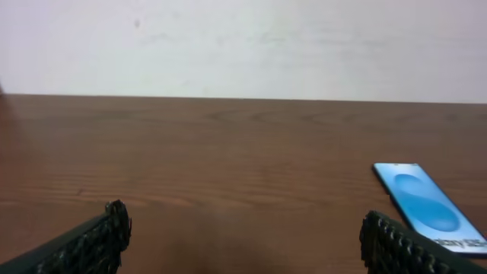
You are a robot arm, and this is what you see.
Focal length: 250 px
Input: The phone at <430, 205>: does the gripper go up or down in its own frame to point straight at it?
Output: It's down.
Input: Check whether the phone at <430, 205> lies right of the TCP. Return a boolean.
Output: True
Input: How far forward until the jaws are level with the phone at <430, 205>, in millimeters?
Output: Around 175 mm forward.
